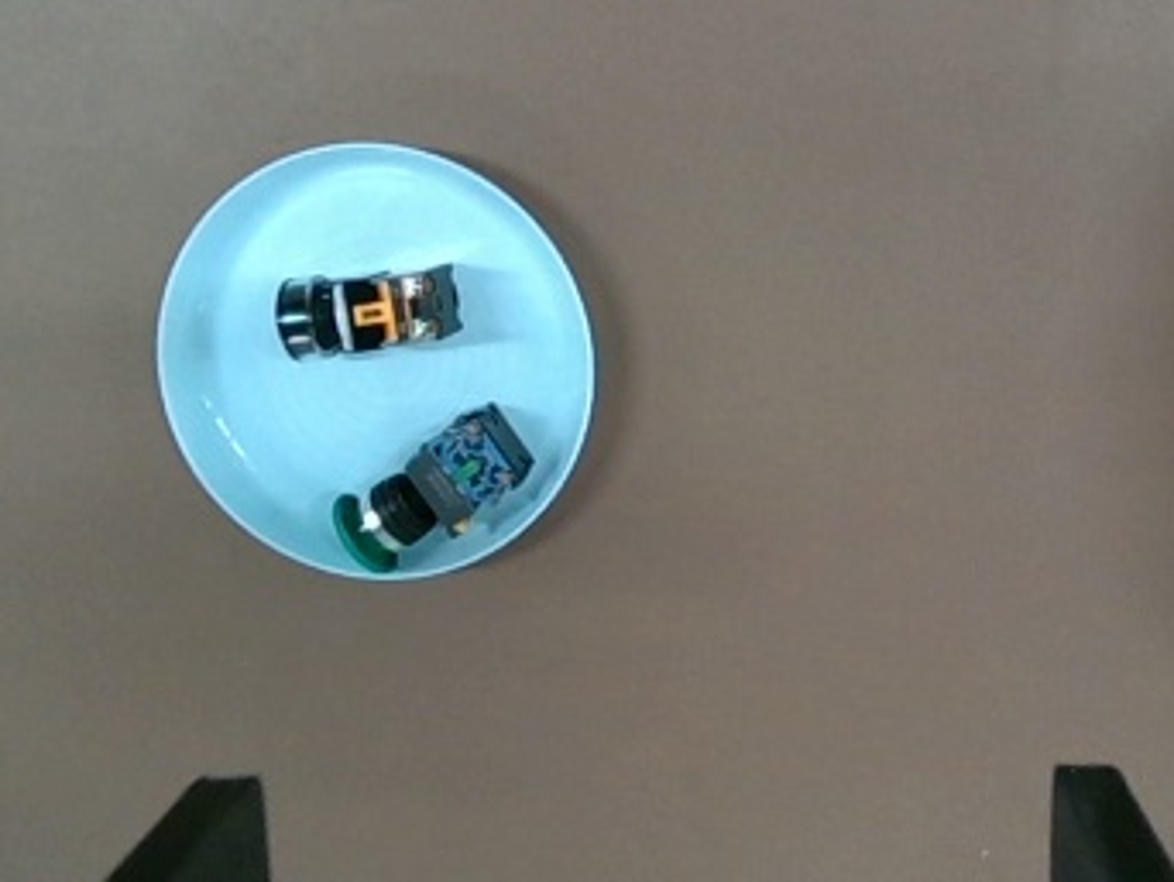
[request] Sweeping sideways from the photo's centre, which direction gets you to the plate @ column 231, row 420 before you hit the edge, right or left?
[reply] left
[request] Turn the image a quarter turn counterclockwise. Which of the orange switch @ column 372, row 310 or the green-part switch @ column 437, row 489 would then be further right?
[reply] the green-part switch
